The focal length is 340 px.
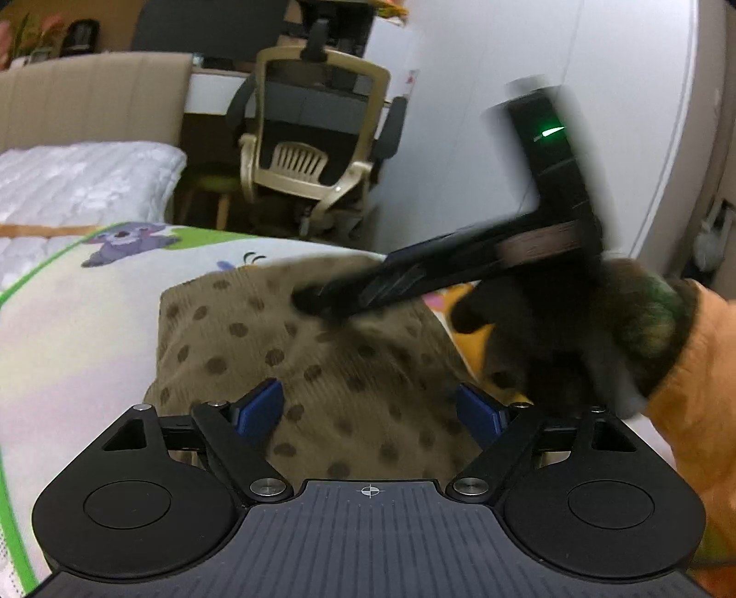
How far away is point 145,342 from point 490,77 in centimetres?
119.9

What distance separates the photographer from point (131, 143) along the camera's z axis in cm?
78.4

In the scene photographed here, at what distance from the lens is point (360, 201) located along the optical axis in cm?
115.9

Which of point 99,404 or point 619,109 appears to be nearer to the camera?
point 99,404

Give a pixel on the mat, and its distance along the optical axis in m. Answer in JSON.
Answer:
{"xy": [83, 331], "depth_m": 0.183}

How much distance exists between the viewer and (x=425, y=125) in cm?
123.2

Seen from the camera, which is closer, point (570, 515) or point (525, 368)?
point (570, 515)

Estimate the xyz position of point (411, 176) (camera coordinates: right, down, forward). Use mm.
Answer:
(163, -526, 1336)

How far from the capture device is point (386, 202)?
1.497 meters

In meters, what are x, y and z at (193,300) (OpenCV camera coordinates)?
(-0.093, -0.003, 0.164)

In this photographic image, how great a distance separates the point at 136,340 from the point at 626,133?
97.2 cm

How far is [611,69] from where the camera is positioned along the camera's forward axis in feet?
1.853

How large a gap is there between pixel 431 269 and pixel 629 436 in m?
0.105

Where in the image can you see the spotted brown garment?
[285,349]

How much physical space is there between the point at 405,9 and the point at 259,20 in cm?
70.1

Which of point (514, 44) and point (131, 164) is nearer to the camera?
point (131, 164)

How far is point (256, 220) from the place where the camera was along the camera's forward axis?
1582 millimetres

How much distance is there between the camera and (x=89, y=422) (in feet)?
0.454

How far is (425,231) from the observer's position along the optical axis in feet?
4.234
